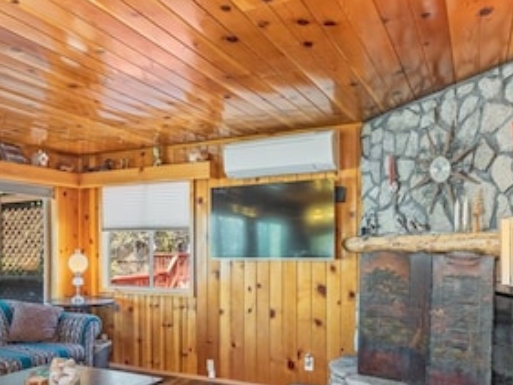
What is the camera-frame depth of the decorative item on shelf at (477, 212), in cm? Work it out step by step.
Opposite edges: (478, 186), (476, 232)
True size across the line of sight ≈ 26.5 cm
Size in pixels = √((478 - 476)² + (232 - 186)²) = 46 px
Focal length ≈ 510 px
Distance from the camera = focal length × true size / size in pixels = 510 × 26.5 / 46 = 293.8 cm
